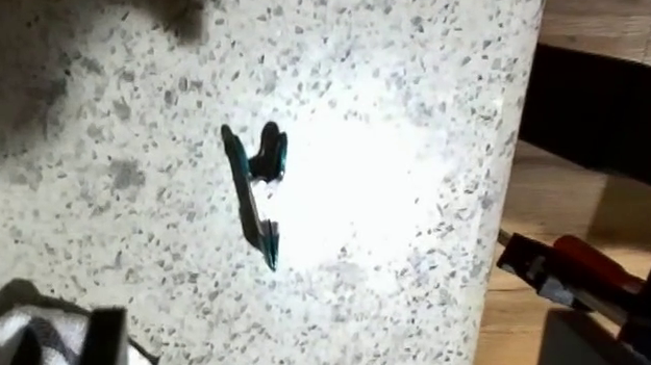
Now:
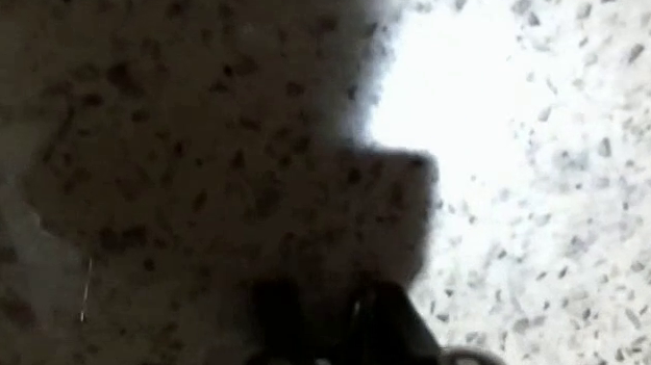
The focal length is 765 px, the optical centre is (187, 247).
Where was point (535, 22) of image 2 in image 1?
[421, 30]
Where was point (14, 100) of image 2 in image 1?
out of view
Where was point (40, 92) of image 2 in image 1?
out of view
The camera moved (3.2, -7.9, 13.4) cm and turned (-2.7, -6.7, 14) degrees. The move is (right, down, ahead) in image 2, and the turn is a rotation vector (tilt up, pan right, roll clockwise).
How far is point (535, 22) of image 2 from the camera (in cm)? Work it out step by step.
Match in image 1: (421, 30)
Lens distortion: small
With the camera's turn undone = (421, 30) rotated by (2.7, 6.7, -14) degrees = (458, -83)
Shift in y = -83 - 22 = -105 px
Pixels from centre = -83 - 247 = -330 px
Depth = (focal length × move down - pixels from centre × move ahead) / shift = (765 × (-7.9) - (-330) × 13.4) / (-105) = (-6043.5 - (-4422)) / (-105) = -1621.5 / (-105) = 15.4 cm
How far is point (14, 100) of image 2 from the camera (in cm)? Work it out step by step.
Match in image 1: out of view, so can't triangulate
Estimated depth ≈ 15.0 cm
